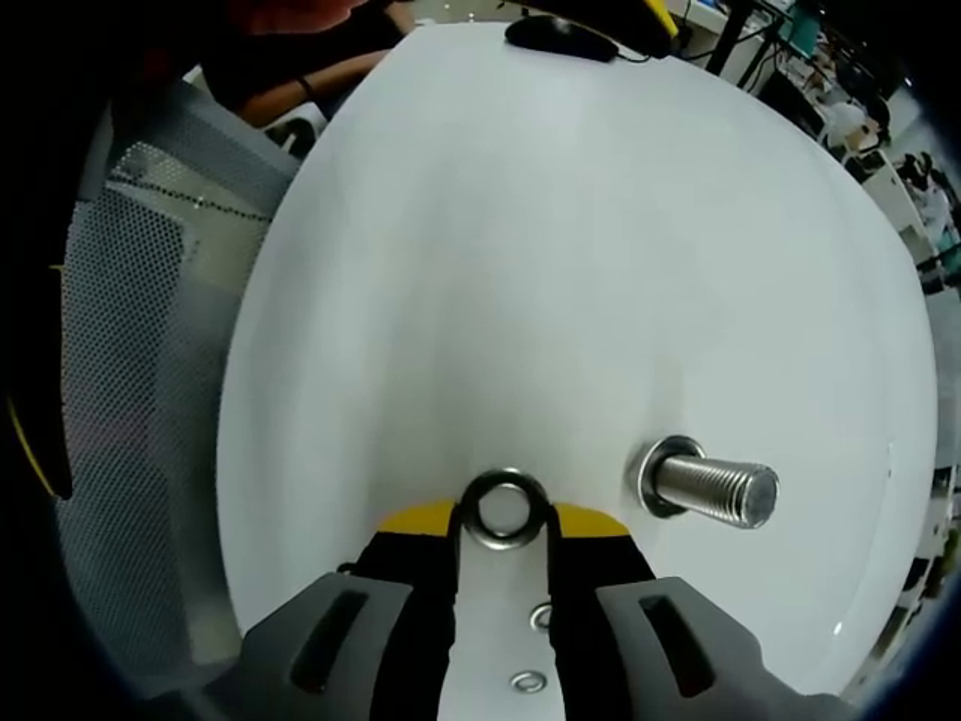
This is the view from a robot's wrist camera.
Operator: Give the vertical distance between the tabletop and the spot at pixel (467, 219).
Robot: 0.0 centimeters
